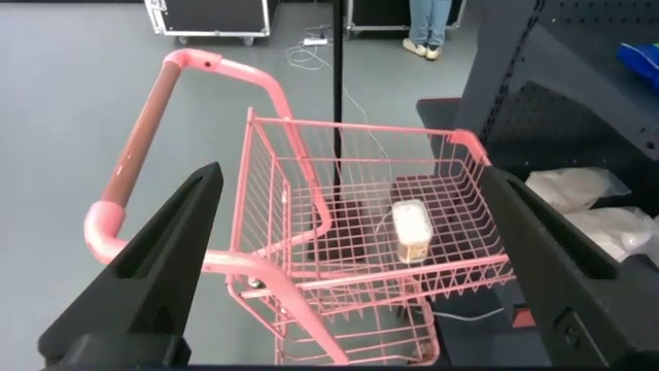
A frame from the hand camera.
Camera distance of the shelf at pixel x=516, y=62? 593mm
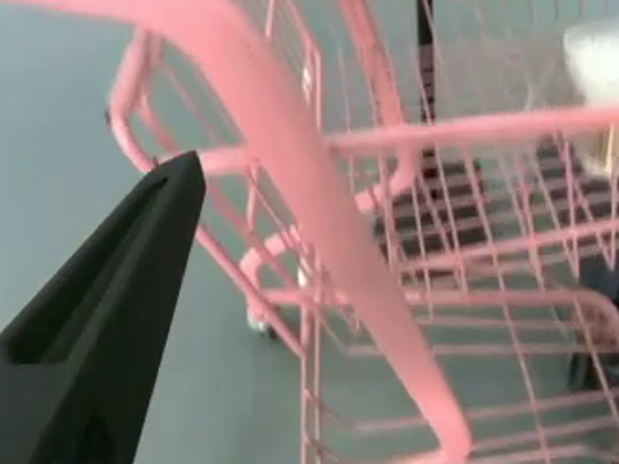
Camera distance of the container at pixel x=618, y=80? 384mm
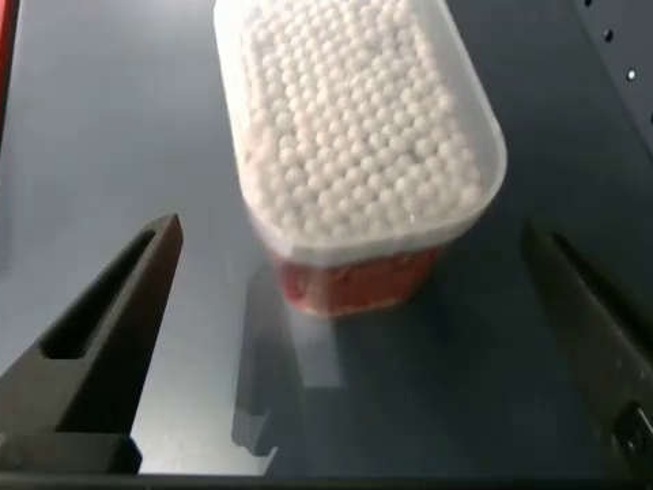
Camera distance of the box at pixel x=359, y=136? 108mm
